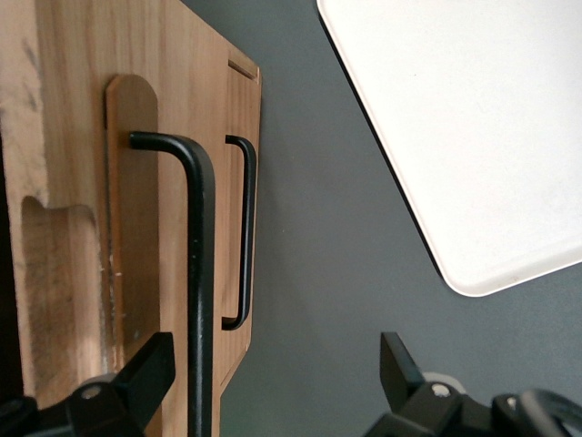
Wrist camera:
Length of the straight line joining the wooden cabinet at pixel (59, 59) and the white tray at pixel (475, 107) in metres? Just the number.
0.364
